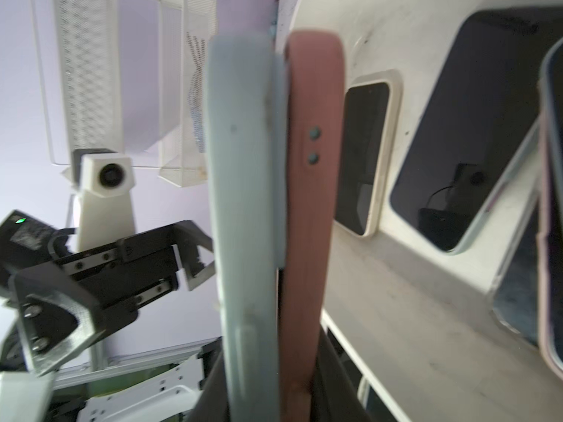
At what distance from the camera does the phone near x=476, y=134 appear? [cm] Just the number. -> 16.8
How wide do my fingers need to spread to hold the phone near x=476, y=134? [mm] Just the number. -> 74
